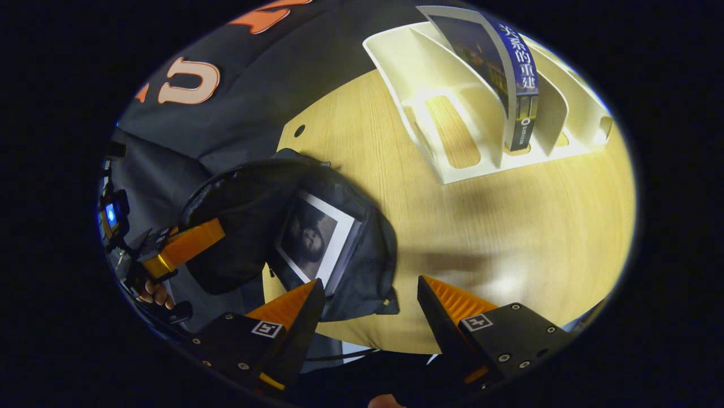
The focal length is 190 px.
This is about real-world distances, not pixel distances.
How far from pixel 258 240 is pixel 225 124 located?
2.070 feet

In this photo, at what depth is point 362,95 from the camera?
0.396 meters

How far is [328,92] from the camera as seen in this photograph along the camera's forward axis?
0.501 metres

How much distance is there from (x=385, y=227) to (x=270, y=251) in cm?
29.7

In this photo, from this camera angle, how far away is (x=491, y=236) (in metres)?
0.176

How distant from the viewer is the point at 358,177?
0.327 m

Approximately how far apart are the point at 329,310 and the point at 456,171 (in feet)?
1.032

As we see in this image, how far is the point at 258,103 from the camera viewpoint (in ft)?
1.530

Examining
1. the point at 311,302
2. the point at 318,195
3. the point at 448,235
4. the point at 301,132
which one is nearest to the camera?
the point at 311,302

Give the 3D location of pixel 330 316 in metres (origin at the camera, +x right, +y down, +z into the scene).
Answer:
(-0.057, 0.208, 0.257)

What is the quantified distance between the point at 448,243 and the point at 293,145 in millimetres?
542

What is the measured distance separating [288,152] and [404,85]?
1.010 feet

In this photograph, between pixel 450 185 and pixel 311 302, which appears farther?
pixel 450 185

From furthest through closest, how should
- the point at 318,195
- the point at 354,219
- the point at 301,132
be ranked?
the point at 301,132
the point at 318,195
the point at 354,219

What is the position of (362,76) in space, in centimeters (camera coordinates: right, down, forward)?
(-0.5, -48.0, 43.1)

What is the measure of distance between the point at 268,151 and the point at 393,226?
855 millimetres

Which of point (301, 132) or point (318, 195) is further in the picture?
point (301, 132)

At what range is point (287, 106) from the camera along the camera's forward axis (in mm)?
537

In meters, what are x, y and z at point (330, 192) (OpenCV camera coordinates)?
(-0.056, -0.031, 0.302)

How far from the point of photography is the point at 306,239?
0.320 m

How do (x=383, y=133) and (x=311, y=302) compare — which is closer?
(x=311, y=302)

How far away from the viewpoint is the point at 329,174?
0.315 metres

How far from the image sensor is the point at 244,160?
0.802 meters
